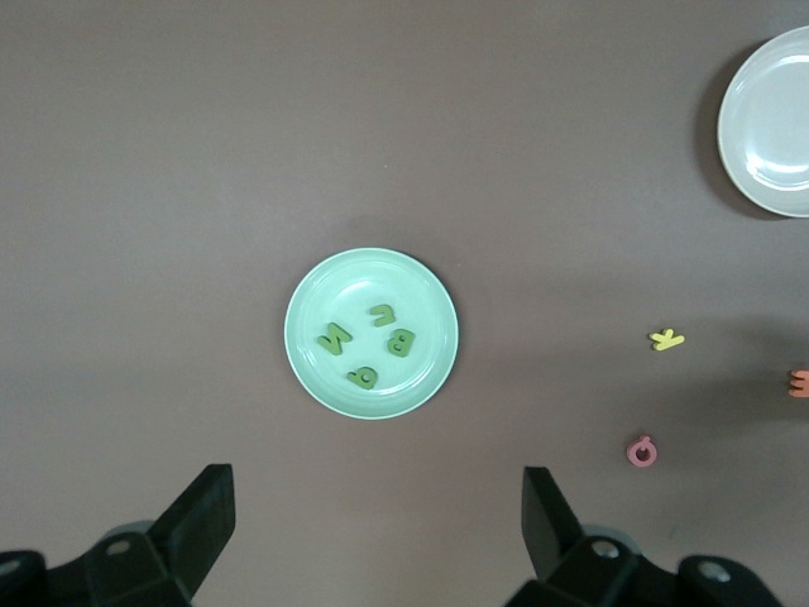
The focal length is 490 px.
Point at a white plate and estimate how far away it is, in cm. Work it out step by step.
Pixel: (762, 133)
Opposite edges: (763, 44), (763, 208)
Apparent size = 208 - 44 = 164 px
Real size ≈ 16.9 cm
Distance = focal length * real size / apparent size = 490 * 16.9 / 164 = 50.5 cm
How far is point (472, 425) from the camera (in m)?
0.598
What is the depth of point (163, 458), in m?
0.616
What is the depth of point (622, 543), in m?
0.107
